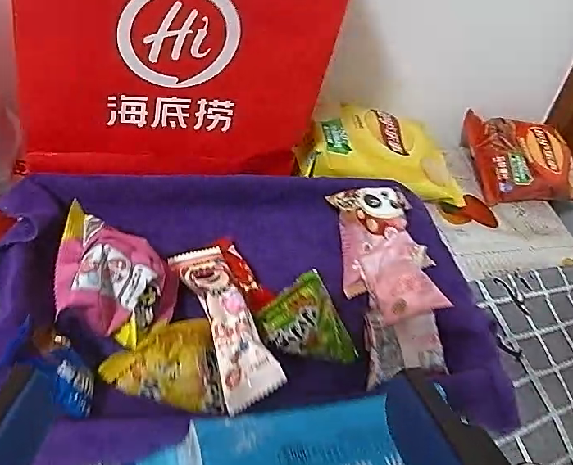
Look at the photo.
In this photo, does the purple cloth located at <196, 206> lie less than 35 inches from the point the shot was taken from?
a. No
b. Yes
b

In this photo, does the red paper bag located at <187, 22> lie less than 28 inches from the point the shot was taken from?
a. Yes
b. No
a

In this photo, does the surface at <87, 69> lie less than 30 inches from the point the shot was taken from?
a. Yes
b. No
a

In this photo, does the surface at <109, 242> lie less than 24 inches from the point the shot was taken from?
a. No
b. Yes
b

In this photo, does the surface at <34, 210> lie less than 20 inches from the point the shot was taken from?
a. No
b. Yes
b

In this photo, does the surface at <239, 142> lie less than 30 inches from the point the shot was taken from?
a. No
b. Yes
b

